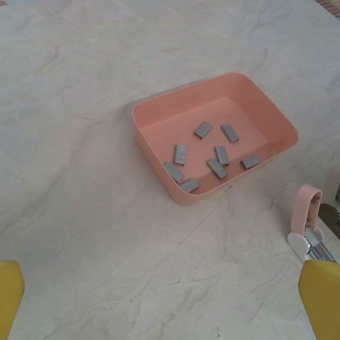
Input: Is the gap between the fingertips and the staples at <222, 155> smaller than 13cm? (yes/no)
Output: no
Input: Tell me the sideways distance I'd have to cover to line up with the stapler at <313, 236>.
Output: right 16.9cm
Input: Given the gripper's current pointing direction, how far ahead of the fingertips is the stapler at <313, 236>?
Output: ~17.1cm
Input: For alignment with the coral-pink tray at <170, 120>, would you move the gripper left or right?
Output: right
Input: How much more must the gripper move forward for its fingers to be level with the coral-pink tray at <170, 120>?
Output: ~29.6cm
